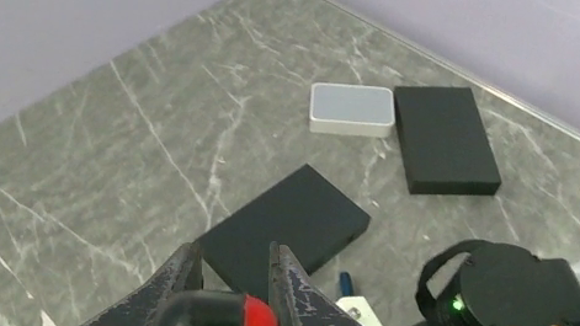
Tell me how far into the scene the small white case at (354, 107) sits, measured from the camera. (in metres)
0.668 metres
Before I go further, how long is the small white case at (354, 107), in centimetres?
10.3 centimetres
